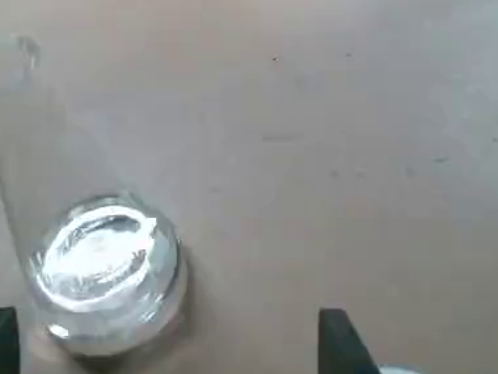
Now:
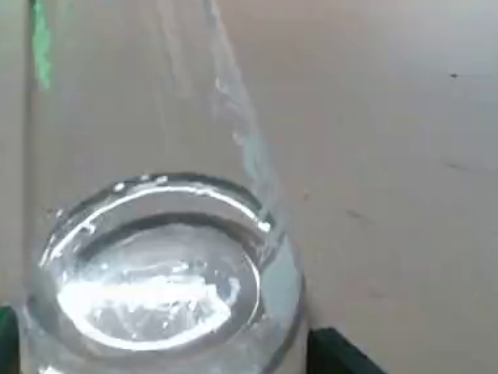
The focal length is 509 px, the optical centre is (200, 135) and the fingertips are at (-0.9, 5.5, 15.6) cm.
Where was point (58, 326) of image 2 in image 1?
[52, 304]
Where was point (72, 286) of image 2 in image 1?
[54, 280]
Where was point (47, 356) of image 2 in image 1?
[50, 320]
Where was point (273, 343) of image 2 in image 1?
[167, 276]
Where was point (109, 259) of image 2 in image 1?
[68, 258]
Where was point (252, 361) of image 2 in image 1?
[157, 289]
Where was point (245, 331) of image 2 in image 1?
[150, 275]
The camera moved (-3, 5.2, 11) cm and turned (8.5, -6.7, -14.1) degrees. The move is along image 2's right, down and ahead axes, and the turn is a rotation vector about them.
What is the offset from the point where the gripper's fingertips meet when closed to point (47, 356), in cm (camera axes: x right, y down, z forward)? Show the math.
Match in image 1: (50, 320)
Lens distortion: small
With the camera's turn undone = (50, 320) rotated by (-8.5, 6.7, 14.1) degrees = (55, 365)
Parallax in y = 365 - 356 = 9 px, too small to triangulate
Depth ≈ 13.8 cm
Right of the camera = (x - centre x) · depth / focal length = (47 - 200) · 13.8 / 509 = -4.1 cm
Down from the camera = (y - centre y) · depth / focal length = (356 - 135) · 13.8 / 509 = 6.0 cm
From the fingertips = (right, down, depth) - fingertips = (-4.1, 6.0, 13.8) - (-0.9, 5.5, 15.6) = (-3.2, 0.5, -1.8) cm
Between the fingers? maybe
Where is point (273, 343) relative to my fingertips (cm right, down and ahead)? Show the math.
Match in image 1: (167, 276)
Lens distortion: small
With the camera's turn undone = (167, 276) rotated by (-8.5, 6.7, 14.1) degrees = (181, 354)
Parallax in x = 181 - 273 = -92 px
Pixels from centre = 181 - 200 = -19 px
Depth = (focal length · move right - pixels from centre · move ahead) / parallax = (509 · (-3) - (-19) · 11) / (-92) = (-1527 - (-209)) / (-92) = -1318 / (-92) = 14.3 cm
Right of the camera = (x - centre x) · depth / focal length = (273 - 200) · 14.3 / 509 = 2.1 cm
Down from the camera = (y - centre y) · depth / focal length = (343 - 135) · 14.3 / 509 = 5.8 cm
From the fingertips = (right, down, depth) - fingertips = (2.1, 5.8, 14.3) - (-0.9, 5.5, 15.6) = (3.0, 0.3, -1.3) cm
Between the fingers? maybe
